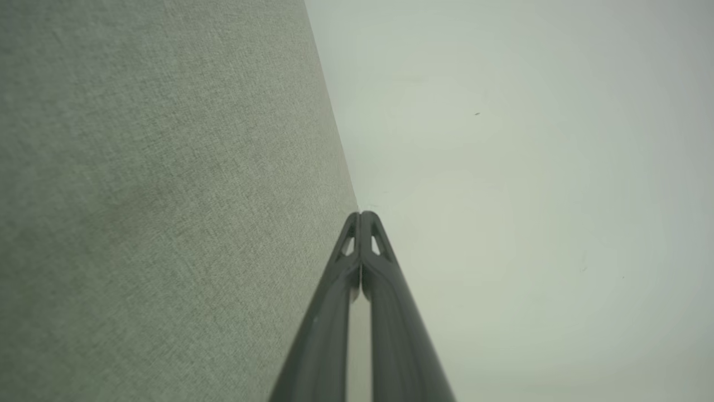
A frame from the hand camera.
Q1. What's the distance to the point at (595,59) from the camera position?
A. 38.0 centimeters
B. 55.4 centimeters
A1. A.

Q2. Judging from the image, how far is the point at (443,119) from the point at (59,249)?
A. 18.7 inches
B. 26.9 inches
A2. A.

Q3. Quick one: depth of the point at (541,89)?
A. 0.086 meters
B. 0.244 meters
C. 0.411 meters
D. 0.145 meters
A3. C.

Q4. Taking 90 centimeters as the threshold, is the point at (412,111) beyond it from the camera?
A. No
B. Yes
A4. A.

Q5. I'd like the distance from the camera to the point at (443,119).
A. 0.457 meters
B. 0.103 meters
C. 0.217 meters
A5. A.

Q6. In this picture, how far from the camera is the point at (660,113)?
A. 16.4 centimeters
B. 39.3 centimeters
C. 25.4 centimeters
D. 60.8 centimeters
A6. B.

